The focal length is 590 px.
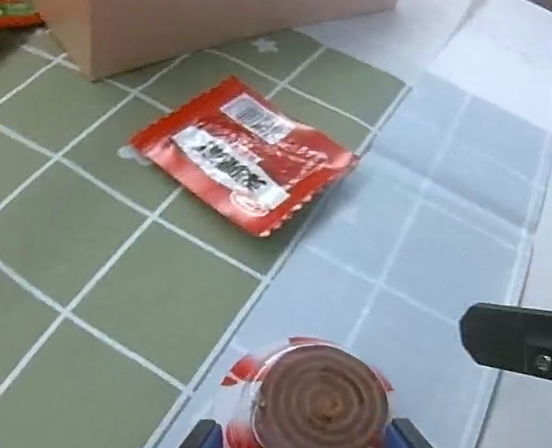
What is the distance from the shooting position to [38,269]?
0.190m

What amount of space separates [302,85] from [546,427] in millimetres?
185

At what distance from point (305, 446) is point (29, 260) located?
0.113m

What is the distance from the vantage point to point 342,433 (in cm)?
14.9

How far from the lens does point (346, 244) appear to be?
22.0cm

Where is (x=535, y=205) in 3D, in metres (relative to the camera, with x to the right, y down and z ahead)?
(0.120, -0.011, 0.256)

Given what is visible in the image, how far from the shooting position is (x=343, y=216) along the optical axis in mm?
228

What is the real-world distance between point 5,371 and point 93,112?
0.120 m

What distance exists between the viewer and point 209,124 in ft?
0.790

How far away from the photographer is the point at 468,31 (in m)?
0.343

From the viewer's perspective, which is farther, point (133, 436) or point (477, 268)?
point (477, 268)

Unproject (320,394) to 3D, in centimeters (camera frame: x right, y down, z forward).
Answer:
(1.2, 4.6, 15.3)

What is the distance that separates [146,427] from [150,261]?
5.9 centimetres

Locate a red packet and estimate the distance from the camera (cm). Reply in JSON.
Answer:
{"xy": [246, 156], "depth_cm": 23.2}

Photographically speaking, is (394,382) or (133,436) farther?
(394,382)

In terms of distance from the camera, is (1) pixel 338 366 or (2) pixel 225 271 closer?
(1) pixel 338 366

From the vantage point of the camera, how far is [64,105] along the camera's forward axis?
0.794 feet

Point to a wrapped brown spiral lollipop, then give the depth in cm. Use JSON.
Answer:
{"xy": [324, 408], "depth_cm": 15.2}

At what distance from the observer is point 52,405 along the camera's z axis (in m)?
0.161
